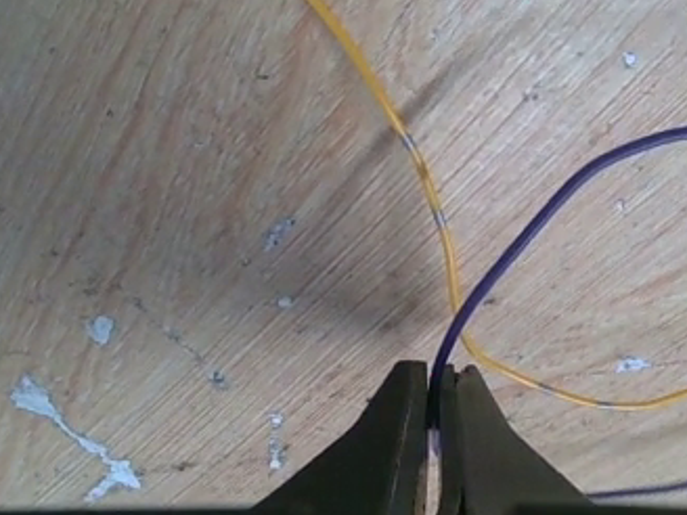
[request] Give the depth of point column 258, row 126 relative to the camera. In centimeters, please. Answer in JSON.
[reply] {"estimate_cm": 12.9}
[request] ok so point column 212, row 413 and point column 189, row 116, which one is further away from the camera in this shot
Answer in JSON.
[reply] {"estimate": "point column 212, row 413"}
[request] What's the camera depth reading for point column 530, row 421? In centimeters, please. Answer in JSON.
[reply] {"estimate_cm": 18.1}
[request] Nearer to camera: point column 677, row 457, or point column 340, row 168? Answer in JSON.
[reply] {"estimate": "point column 340, row 168"}
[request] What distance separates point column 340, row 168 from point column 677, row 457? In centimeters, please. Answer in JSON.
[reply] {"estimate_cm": 12.0}
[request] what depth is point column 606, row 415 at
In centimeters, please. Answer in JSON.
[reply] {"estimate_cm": 18.1}
